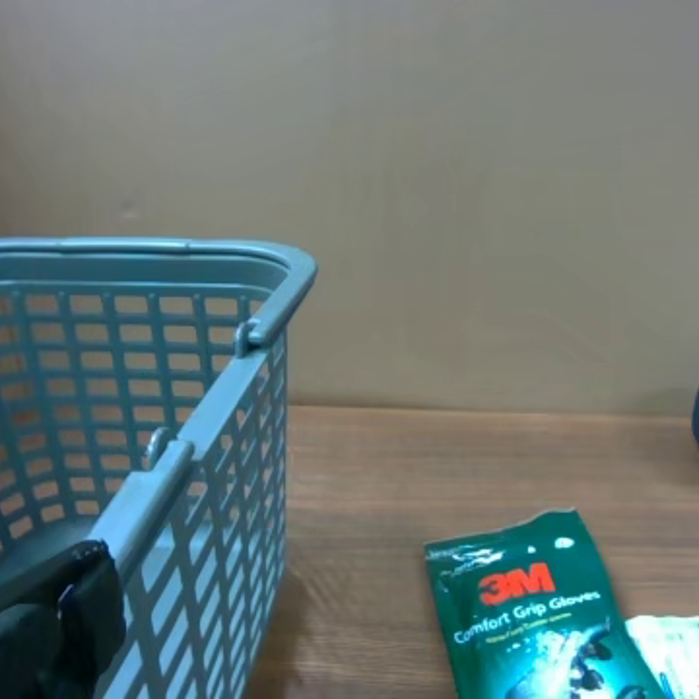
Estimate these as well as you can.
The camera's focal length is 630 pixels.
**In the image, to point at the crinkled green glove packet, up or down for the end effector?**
Down, in the image.

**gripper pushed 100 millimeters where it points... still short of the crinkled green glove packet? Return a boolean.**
True

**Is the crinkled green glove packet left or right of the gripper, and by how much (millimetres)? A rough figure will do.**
78 millimeters right, roughly.

